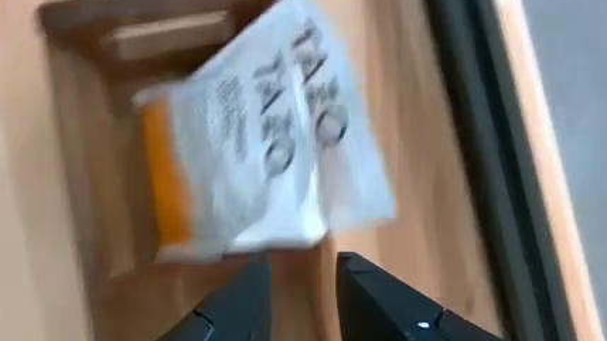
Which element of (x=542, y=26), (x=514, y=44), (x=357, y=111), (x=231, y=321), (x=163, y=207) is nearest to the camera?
(x=231, y=321)

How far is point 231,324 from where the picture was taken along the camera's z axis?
6.8 centimetres

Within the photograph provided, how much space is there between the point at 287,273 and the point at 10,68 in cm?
14.3

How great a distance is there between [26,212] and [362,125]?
0.14 metres

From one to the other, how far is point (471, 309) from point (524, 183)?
56mm

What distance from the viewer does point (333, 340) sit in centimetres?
18.0

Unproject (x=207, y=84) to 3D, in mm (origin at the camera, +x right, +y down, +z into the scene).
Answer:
(-31, -27, 148)

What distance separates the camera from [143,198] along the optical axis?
17.4 cm

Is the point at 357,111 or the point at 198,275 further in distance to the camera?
the point at 198,275

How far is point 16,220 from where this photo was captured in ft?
0.59

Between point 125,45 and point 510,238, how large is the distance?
0.517ft

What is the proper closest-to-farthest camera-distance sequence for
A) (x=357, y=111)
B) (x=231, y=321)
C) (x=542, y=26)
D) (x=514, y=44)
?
(x=231, y=321)
(x=357, y=111)
(x=514, y=44)
(x=542, y=26)

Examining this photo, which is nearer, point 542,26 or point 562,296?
point 562,296

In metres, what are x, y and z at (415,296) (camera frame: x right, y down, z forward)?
(0.020, 0.022, 0.082)

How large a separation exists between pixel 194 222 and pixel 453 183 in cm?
10.9

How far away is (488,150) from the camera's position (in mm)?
183

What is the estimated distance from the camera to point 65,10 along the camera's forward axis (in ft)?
0.43

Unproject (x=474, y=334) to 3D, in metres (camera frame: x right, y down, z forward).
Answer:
(0.025, 0.024, 0.068)

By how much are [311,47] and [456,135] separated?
0.09 metres

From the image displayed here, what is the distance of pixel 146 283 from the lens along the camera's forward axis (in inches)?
7.02

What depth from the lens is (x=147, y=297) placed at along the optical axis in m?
0.18

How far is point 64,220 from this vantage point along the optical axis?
18.2 centimetres
